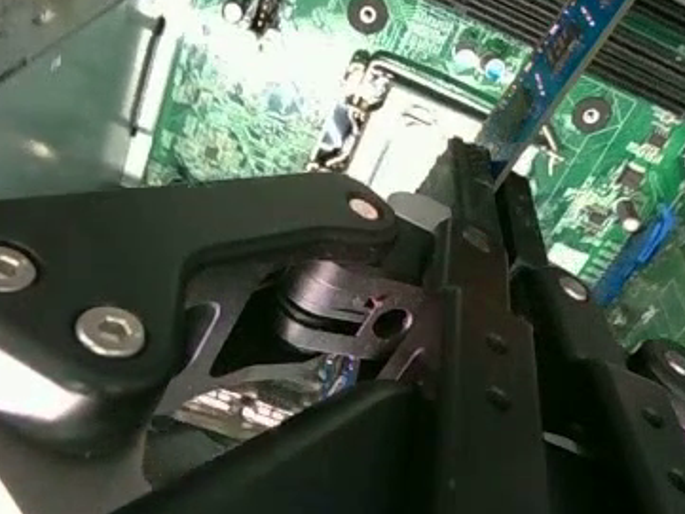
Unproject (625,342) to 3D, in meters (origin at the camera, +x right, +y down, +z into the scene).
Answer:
(0.089, 0.027, 0.230)

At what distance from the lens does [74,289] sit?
7.9 cm

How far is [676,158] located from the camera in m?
0.229

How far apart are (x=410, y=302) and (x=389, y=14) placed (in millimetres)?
129

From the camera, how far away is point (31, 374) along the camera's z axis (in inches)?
2.76

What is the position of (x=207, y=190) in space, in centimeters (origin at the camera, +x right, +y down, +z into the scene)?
(-1.8, -0.9, 10.3)

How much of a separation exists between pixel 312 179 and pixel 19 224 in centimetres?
4.5

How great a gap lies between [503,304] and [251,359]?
3.7 centimetres

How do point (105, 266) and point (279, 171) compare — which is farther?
point (279, 171)

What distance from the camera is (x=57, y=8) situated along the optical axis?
0.584 ft

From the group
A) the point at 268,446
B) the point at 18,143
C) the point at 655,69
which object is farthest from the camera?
the point at 655,69

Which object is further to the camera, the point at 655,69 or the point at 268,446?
the point at 655,69

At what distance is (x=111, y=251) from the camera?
8.5cm

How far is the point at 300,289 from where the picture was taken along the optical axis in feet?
0.371

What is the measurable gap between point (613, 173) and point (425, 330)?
6.26 inches

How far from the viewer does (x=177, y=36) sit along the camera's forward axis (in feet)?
0.785

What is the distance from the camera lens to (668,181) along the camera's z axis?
0.234 m

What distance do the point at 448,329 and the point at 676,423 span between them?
3.2cm

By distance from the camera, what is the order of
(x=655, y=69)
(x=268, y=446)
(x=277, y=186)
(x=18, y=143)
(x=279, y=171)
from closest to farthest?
(x=268, y=446)
(x=277, y=186)
(x=18, y=143)
(x=655, y=69)
(x=279, y=171)

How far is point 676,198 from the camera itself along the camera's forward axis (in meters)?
0.237

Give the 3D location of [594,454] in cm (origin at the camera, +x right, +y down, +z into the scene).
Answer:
(3.2, 2.5, 9.2)

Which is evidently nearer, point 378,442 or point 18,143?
point 378,442
